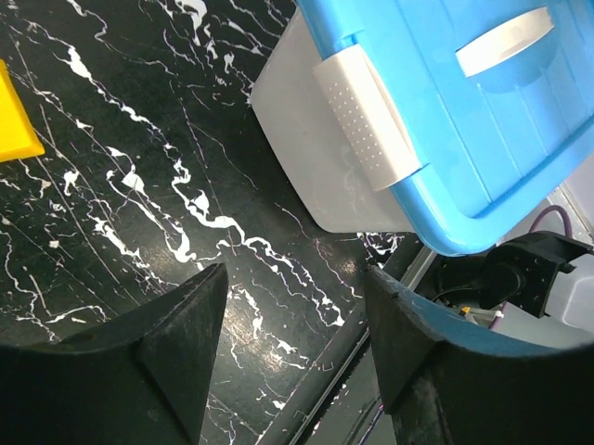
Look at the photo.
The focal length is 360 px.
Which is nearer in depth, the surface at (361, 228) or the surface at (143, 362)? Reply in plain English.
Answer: The surface at (143, 362) is the nearer one.
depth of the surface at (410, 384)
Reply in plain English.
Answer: Around 89 mm.
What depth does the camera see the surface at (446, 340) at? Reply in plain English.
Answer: 73 mm, roughly.
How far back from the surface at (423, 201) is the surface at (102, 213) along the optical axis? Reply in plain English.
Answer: 86 mm more distance.
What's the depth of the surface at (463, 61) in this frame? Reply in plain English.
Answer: That's 255 mm.
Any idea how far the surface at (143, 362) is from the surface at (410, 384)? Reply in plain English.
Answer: ~62 mm
